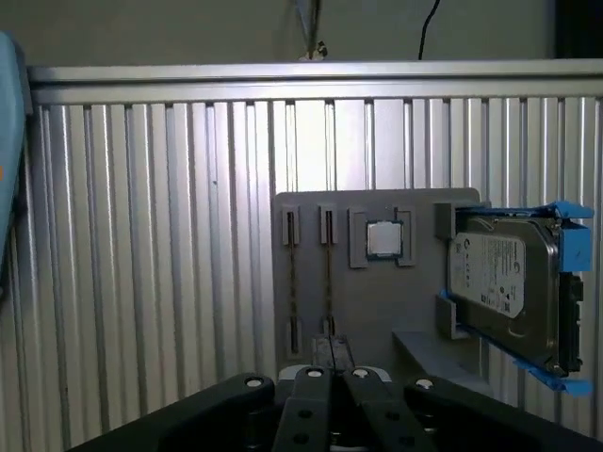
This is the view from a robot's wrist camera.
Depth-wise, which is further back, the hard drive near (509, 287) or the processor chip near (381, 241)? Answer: The processor chip.
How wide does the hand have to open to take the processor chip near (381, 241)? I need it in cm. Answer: 3.4 centimeters.
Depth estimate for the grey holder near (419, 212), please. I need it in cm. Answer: 37.0 centimeters.
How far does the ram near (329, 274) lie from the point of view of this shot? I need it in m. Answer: 0.366 meters.
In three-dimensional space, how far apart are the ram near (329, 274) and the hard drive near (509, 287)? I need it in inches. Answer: 6.2 inches.
